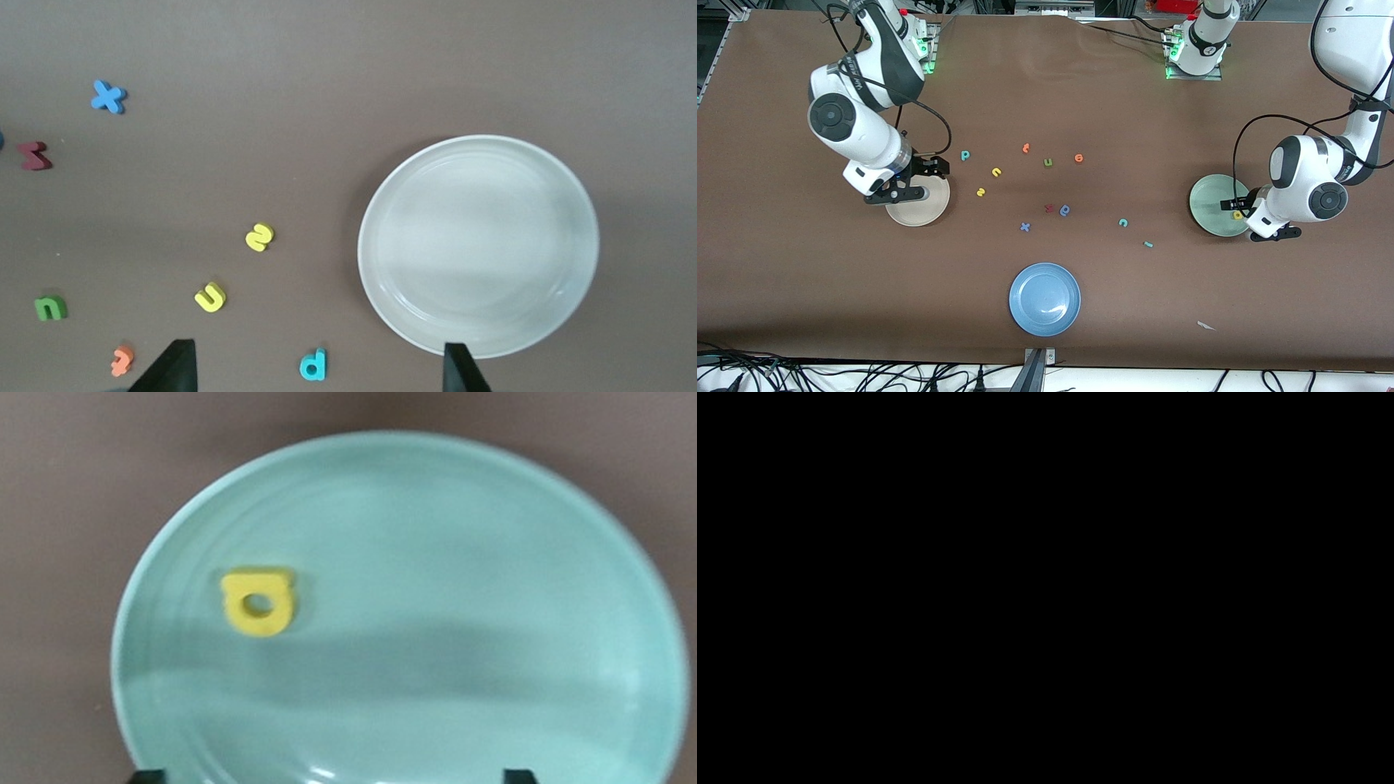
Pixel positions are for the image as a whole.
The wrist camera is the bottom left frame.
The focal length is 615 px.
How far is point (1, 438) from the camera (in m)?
0.213
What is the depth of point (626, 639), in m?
0.205
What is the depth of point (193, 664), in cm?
22.8
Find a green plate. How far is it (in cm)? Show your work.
Pixel: (498, 614)
Edge pixels: (111, 676), (688, 676)
Size in the image = 688 - 111 = 577 px
Real size ≈ 19.3 cm
Depth = focal length · real size / size in the image = 615 · 19.3 / 577 = 20.6 cm
